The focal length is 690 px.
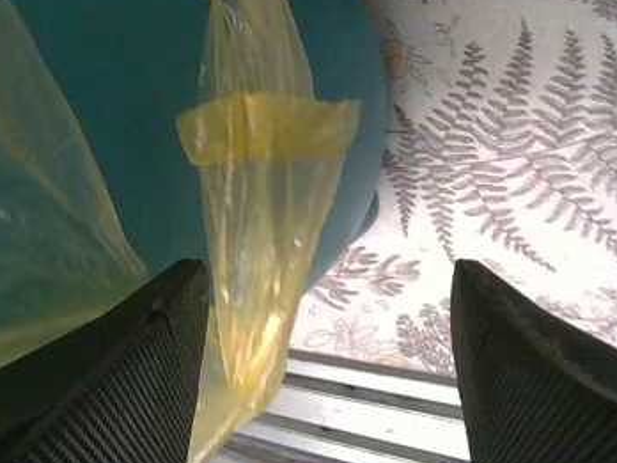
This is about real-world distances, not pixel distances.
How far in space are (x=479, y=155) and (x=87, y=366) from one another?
0.725 feet

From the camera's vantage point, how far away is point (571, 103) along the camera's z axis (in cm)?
25.3

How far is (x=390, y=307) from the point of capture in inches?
13.08

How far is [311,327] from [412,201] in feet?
0.317

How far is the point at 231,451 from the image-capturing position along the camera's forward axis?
1.428 ft

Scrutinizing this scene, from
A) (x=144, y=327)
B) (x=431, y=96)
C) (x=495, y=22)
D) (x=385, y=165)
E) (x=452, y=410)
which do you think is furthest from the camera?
(x=452, y=410)

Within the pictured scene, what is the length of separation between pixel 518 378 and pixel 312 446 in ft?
1.039

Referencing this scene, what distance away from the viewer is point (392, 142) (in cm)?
30.2

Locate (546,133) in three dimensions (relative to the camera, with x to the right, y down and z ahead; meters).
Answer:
(0.092, -0.038, 0.263)

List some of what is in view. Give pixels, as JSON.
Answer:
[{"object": "bag", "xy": [252, 130]}]

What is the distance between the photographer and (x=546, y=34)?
251 mm

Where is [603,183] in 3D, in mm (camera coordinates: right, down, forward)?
(112, -18, 256)

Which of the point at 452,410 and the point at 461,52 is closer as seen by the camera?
the point at 461,52

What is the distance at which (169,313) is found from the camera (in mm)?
116

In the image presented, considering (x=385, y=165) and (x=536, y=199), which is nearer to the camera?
(x=536, y=199)

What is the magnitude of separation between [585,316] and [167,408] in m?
0.210

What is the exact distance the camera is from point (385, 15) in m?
0.285

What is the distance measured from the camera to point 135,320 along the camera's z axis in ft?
0.351
